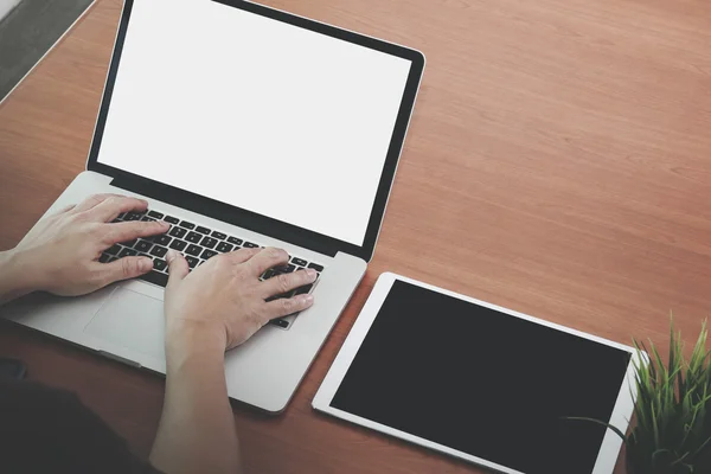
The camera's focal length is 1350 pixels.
The depth at the laptop hinge at (228, 215) is one hundred sixty-five centimetres.
Seen from the camera, the laptop trackpad at (130, 322) lies at a depth of one hundred fifty-four centimetres.
The depth at the laptop keyboard at (198, 252) is one hundred sixty-one centimetres.
Measured end to end, the laptop keyboard at (198, 252) is approximately twenty-five centimetres.
